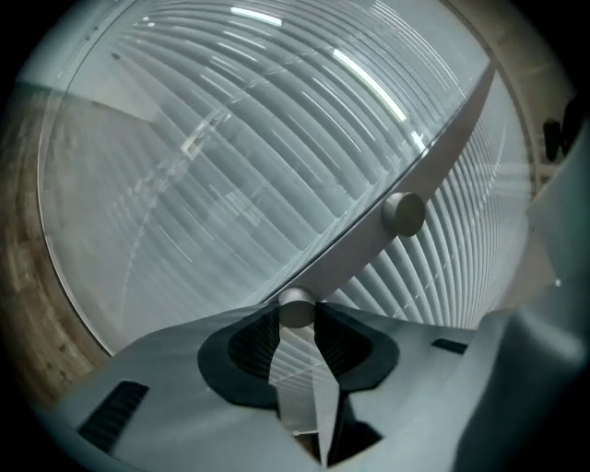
The camera is separated from the surface at (x=278, y=216) by twelve centimetres.
The distance between the lens and the surface at (x=387, y=217) is eight centimetres.
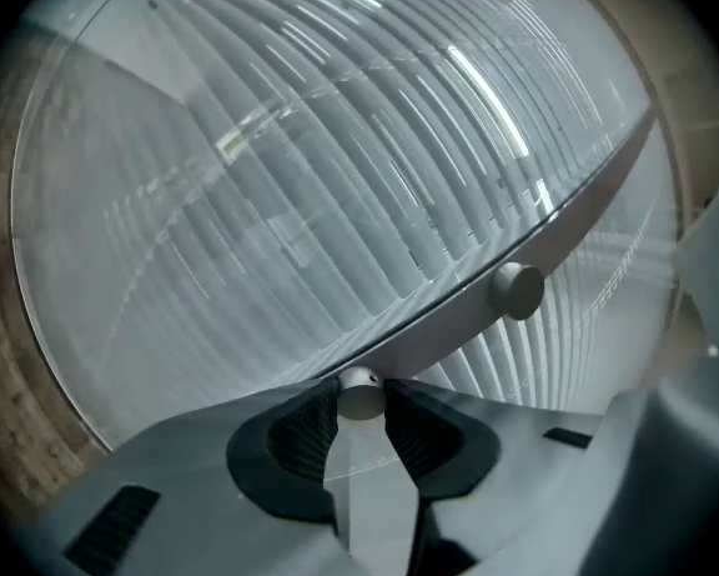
The camera is separated from the small round silver knob at (x=361, y=392) by ten centimetres.
The distance between the lens and the surface at (x=220, y=174) is ten centimetres.
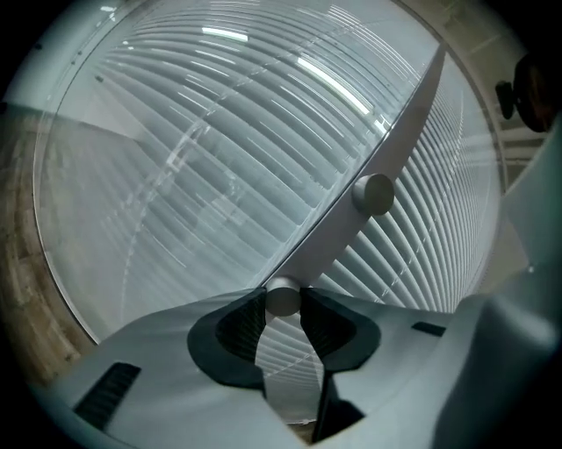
The camera is separated from the small round knob at (x=283, y=295) by ten centimetres.
The distance between the lens and the surface at (x=313, y=194) is thirteen centimetres.
